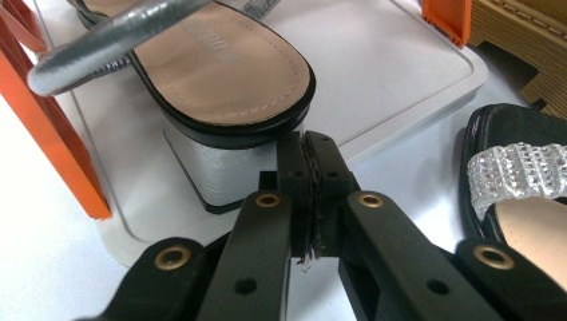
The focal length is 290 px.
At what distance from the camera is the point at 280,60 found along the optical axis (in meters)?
0.10

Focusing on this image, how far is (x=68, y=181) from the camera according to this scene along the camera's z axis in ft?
0.34

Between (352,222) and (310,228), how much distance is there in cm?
1.7

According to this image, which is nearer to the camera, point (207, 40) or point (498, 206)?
point (207, 40)

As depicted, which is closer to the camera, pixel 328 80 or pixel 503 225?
pixel 503 225

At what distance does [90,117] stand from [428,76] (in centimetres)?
19.1

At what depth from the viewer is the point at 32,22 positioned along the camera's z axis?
163 millimetres

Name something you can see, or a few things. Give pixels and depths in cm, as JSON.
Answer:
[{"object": "orange legs", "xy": [52, 126], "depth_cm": 9.6}]

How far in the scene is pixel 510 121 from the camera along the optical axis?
0.509 ft

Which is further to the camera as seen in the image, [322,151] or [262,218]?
[322,151]

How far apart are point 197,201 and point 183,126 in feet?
0.16

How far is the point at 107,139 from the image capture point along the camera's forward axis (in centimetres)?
13.5

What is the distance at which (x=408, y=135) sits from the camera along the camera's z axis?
16.3cm

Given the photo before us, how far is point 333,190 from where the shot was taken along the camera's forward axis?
8.1cm

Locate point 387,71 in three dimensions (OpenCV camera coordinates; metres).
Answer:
(0.064, -0.055, 0.179)

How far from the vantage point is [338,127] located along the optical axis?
0.15 meters

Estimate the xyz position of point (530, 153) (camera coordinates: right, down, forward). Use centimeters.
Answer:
(10.6, -0.3, 12.4)

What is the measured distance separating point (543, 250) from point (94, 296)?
0.18 meters
